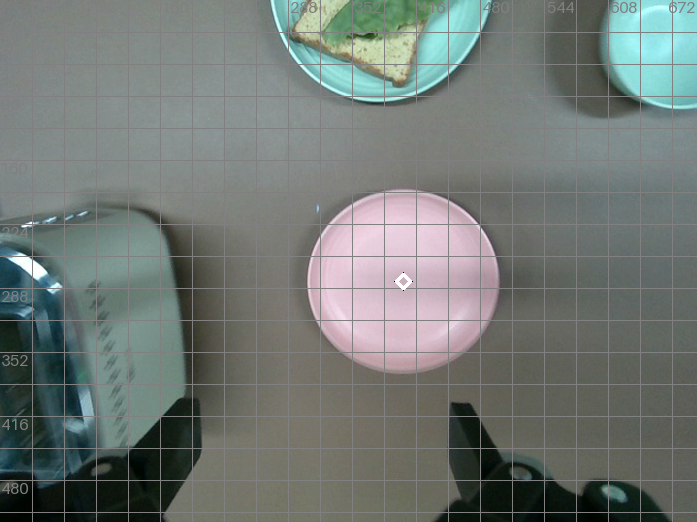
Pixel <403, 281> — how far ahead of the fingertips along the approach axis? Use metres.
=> 0.305
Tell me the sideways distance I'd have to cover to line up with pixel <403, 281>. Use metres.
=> right 0.067
